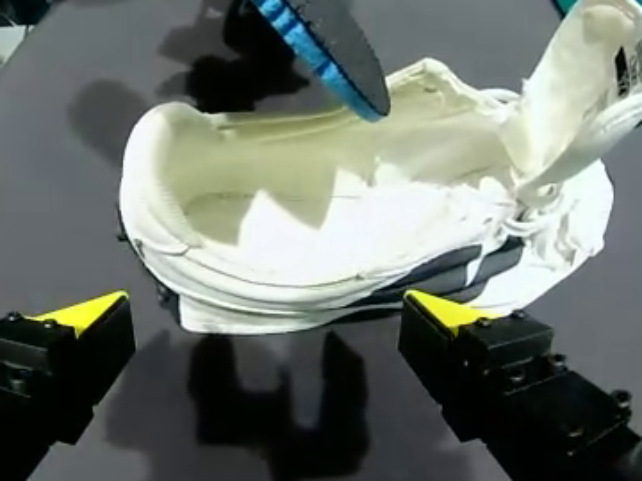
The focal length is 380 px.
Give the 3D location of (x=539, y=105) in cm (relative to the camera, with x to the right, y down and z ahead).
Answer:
(9.9, -5.3, 14.0)

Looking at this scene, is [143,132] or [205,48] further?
[205,48]

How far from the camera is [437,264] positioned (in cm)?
14.3

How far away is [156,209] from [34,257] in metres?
0.166

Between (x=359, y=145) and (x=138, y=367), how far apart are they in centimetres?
16.5

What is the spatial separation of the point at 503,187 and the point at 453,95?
41mm

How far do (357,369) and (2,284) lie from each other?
0.228 m

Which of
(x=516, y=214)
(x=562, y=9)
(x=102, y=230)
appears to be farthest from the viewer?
(x=562, y=9)

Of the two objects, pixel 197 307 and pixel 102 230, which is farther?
pixel 102 230

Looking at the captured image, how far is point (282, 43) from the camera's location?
0.905 ft

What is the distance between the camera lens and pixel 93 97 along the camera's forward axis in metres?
0.240

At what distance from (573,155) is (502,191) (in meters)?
0.040

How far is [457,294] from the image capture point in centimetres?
17.3

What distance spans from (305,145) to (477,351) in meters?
0.116

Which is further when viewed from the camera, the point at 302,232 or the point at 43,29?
the point at 43,29

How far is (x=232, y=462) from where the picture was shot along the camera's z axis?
0.572 feet

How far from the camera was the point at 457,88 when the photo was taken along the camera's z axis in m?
0.132

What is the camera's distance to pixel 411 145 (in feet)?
0.535

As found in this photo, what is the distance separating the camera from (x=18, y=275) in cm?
18.8

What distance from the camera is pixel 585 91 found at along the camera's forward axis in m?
0.118

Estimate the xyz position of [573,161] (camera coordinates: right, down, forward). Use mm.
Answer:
(80, -20, 97)

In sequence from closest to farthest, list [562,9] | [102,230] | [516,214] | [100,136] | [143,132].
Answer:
1. [143,132]
2. [516,214]
3. [102,230]
4. [100,136]
5. [562,9]

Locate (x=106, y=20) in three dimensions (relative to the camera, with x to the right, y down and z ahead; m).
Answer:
(-0.202, -0.203, 0.271)
